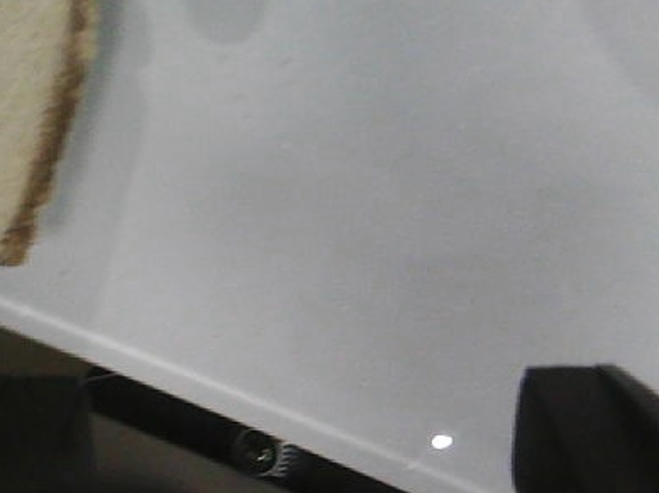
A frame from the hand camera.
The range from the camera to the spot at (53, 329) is 30 cm.
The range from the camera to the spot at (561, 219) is 27 cm.
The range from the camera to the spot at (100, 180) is 30 cm.
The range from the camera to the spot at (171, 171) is 30 cm.
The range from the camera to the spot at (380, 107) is 28 cm.
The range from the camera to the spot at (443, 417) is 27 cm.
